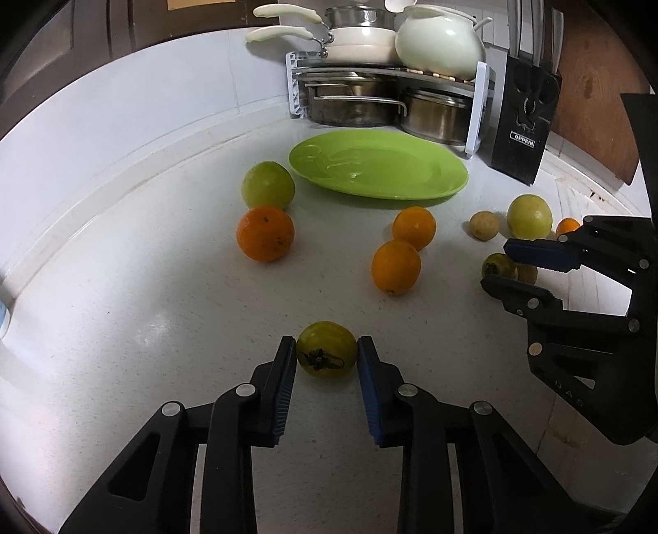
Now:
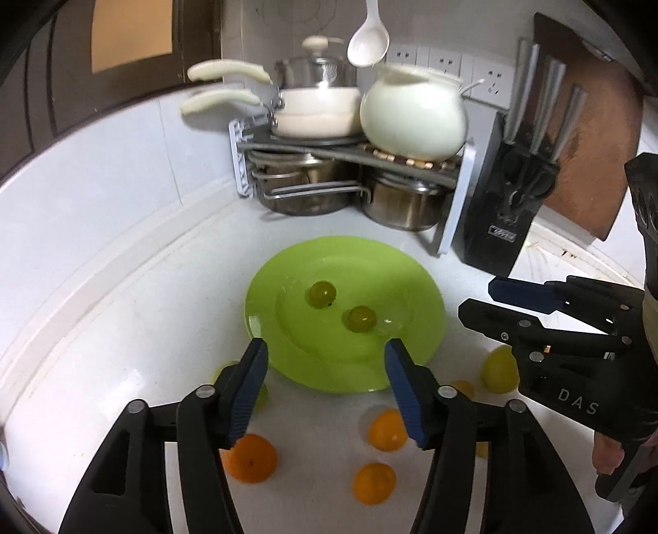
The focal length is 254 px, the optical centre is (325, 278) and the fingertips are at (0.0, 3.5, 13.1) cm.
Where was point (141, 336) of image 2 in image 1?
[190, 205]
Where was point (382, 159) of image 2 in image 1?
[413, 72]
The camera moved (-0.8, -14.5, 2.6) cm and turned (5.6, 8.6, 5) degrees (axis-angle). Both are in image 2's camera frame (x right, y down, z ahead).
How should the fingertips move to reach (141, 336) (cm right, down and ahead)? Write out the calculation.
Same point in image 1: (190, 205)
Lens distortion: too large to triangulate
Depth ≈ 24.3 cm
Right of the camera ≈ -22.5 cm
Down from the camera ≈ 7.0 cm
From the fingertips = (right, down, depth) − fingertips = (-22.5, 7.0, 24.3) − (0.0, 3.5, 13.1) = (-22.5, 3.5, 11.2) cm
Between the fingers? no
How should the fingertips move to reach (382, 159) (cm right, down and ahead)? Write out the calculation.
Same point in image 1: (413, 72)
Lens distortion: too large to triangulate
Depth ≈ 30.0 cm
Right of the camera ≈ 7.4 cm
Down from the camera ≈ -15.7 cm
From the fingertips = (right, down, depth) − fingertips = (7.4, -15.7, 30.0) − (0.0, 3.5, 13.1) = (7.4, -19.2, 16.9) cm
Between the fingers? no
